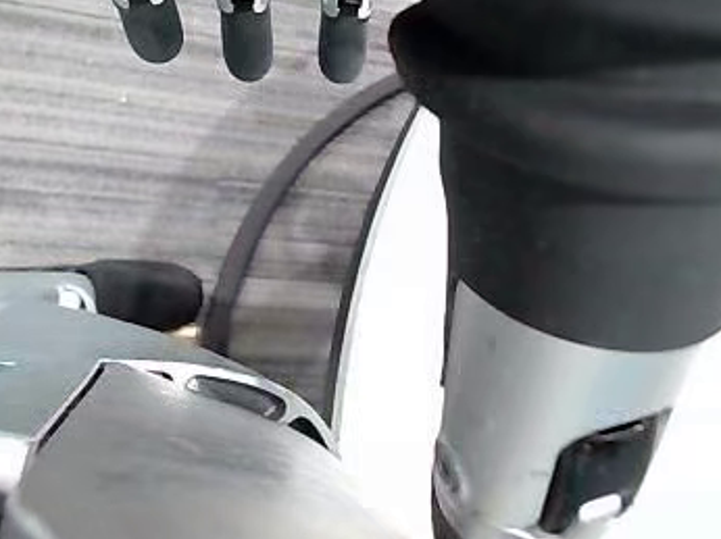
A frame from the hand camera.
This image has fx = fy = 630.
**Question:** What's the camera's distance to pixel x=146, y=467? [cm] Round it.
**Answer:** about 10 centimeters

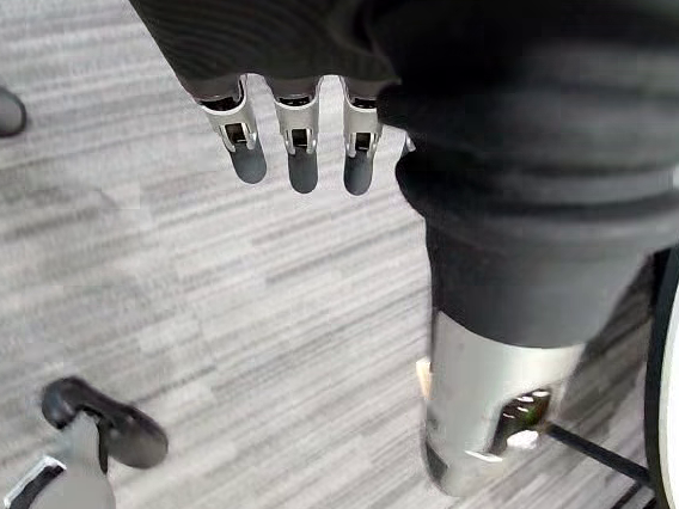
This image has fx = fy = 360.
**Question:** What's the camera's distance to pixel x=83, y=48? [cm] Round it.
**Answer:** about 48 centimeters

